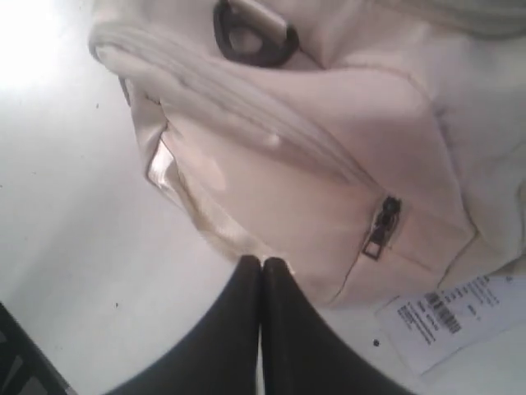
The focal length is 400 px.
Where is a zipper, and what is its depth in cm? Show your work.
Location: (386, 221)
Endpoints: (373, 224), (393, 232)
Apparent span = √((393 − 373)² + (232 − 224)²) = 22 px
Physical span ≈ 1.3 cm
Distance = focal length × physical span ÷ apparent span = 400 × 1.3 ÷ 22 = 23.6 cm
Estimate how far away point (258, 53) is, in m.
0.193
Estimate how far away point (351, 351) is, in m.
0.072
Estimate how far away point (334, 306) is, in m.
0.312
